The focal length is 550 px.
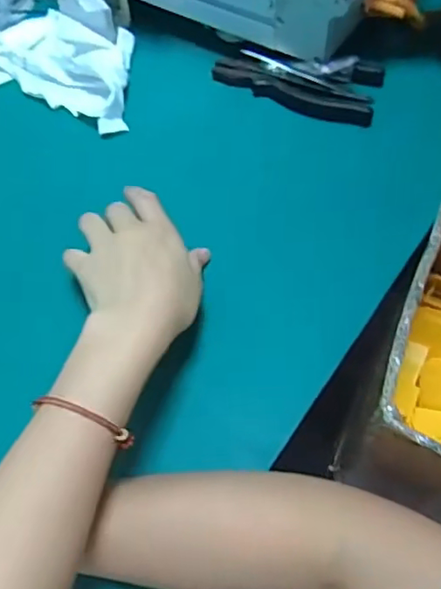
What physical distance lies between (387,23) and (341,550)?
481mm

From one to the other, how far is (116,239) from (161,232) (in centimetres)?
3.0

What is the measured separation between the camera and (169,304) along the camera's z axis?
12.94 inches

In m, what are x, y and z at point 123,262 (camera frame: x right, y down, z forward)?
(-0.062, -0.020, 0.354)

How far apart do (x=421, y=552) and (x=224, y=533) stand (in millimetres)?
96

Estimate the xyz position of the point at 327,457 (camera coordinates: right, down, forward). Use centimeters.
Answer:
(7.9, 12.0, 40.7)

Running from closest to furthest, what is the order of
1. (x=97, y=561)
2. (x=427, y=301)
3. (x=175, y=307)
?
(x=97, y=561) → (x=175, y=307) → (x=427, y=301)

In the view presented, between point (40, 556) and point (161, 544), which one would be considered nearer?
point (40, 556)

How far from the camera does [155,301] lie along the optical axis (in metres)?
0.323

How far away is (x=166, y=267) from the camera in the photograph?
13.76 inches

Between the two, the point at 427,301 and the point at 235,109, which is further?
the point at 427,301

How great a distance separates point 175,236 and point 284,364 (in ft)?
0.389

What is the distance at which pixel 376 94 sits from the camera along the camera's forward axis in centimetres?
51.4

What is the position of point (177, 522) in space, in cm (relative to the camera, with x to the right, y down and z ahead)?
(-2.3, 12.1, 29.1)

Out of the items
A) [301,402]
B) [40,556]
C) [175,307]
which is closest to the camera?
[40,556]

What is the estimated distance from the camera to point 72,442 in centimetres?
25.7

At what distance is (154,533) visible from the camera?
288 millimetres

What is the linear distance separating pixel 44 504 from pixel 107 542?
62 millimetres

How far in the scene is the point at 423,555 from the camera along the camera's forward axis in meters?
0.259

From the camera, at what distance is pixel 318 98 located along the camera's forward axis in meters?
0.503

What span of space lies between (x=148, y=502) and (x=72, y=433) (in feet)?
0.219

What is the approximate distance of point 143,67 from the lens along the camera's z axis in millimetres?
543

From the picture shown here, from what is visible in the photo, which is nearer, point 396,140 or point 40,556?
point 40,556
